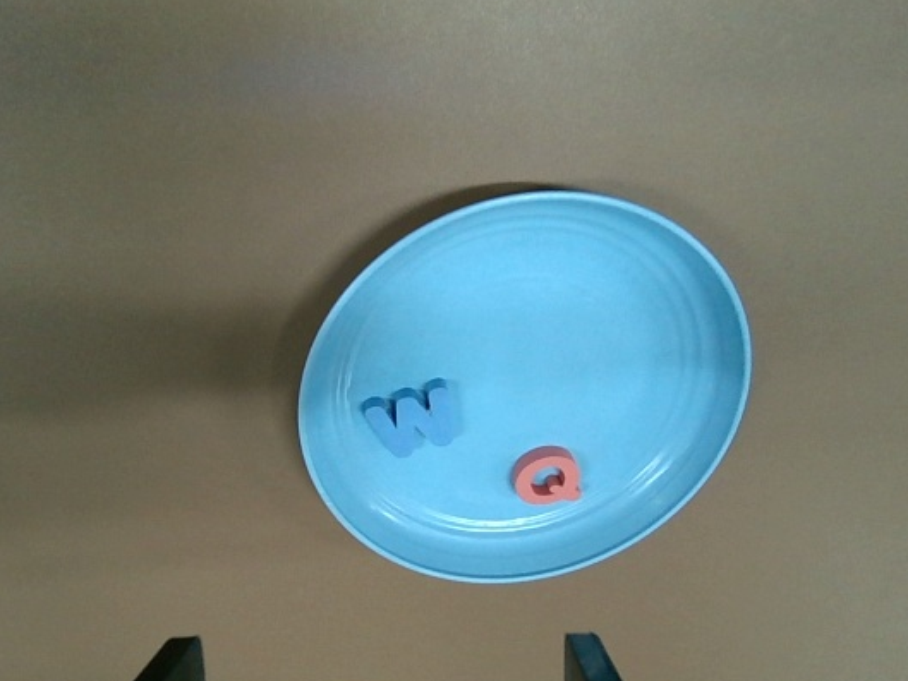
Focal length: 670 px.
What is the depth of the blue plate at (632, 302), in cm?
28.0
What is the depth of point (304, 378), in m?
0.265
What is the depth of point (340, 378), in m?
0.286
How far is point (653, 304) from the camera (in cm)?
28.8
